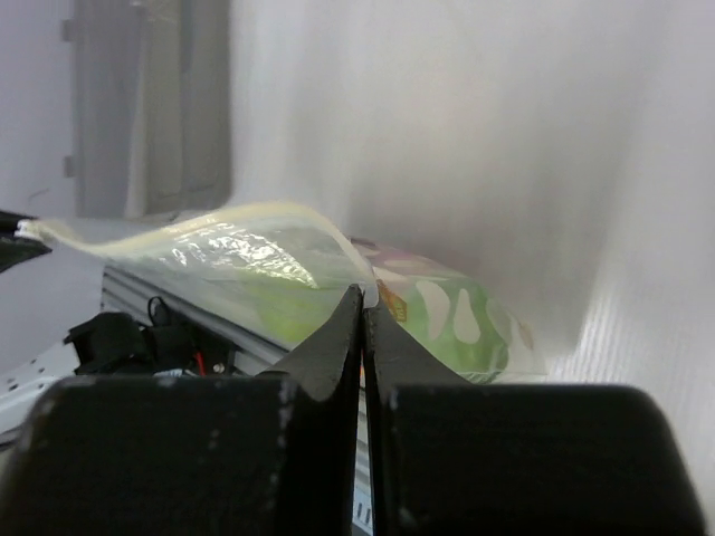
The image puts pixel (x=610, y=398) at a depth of 3.4 cm.
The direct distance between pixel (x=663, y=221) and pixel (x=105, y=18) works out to 83.4 cm.
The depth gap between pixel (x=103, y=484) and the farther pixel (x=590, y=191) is 28.6 cm.
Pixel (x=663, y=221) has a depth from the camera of 29.0 cm.
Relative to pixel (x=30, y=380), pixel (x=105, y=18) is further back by 21.3 cm.
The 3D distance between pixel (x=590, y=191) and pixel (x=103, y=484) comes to 34.8 cm.
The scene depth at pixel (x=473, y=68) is 36.8 cm.
